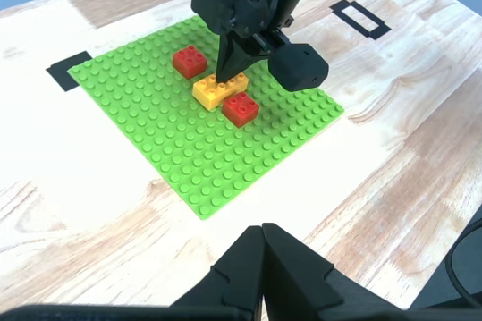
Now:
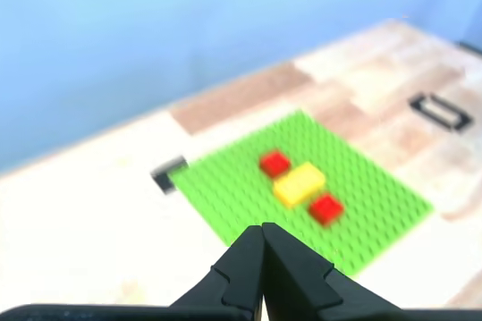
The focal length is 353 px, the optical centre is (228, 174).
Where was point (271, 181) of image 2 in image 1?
[186, 81]
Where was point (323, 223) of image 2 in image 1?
[238, 125]
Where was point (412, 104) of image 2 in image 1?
[335, 9]
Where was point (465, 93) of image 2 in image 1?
[384, 1]
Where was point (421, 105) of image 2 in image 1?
[343, 11]
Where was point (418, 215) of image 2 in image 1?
[330, 118]
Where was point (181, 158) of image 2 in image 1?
[85, 54]
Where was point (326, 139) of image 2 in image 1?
hidden
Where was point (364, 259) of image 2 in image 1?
[275, 158]
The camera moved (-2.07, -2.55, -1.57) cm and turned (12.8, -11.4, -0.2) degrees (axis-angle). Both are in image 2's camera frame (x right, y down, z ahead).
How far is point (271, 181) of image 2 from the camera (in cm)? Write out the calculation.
In image 1: (186, 81)
Lens distortion: small
Without the rotation = (186, 81) rotated by (-12.8, 11.4, 0.2) degrees = (257, 162)
Parallax in y = 162 - 181 = -19 px
Pixels from centre = 162 - 174 = -12 px
Depth = (focal length * move down - pixels from centre * move ahead) / parallax = (353 * (-2.55) - (-12) * (-1.57)) / (-19) = (-900.15 - 18.84) / (-19) = -918.99 / (-19) = 48.4 cm
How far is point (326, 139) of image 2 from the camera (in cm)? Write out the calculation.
In image 1: hidden, so can't triangulate
Depth by eye: about 54.6 cm
